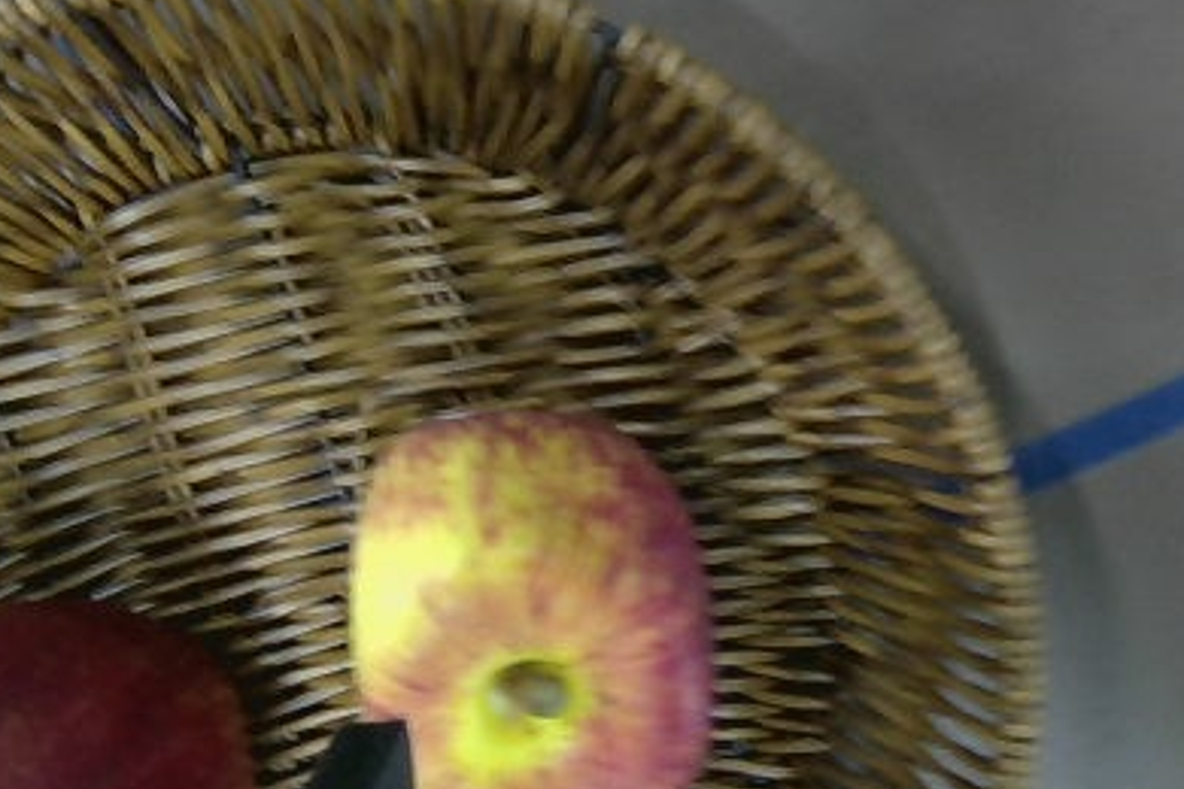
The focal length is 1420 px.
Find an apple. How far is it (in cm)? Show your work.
Position in the image: (529, 590)
Edge pixels: (354, 649), (709, 622)
Span in pixels = √((709 - 354)² + (649 - 622)²) = 356 px
True span ≈ 6.1 cm
Depth = focal length × true span / span in pixels = 1420 × 6.1 / 356 = 24.3 cm
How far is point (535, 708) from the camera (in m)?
0.24
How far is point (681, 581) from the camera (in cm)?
24.6
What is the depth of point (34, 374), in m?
0.29
